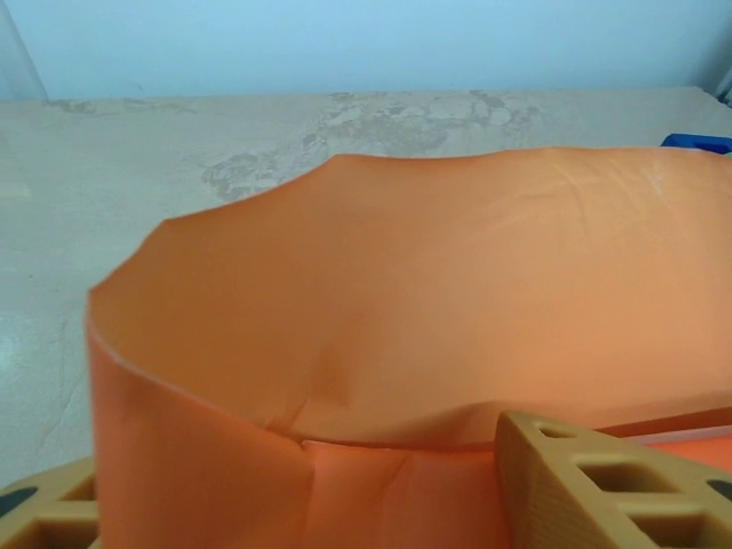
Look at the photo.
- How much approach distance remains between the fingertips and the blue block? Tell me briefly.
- 0.311 m along the approach axis.
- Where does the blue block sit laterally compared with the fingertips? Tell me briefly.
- Should be 0.302 m right.
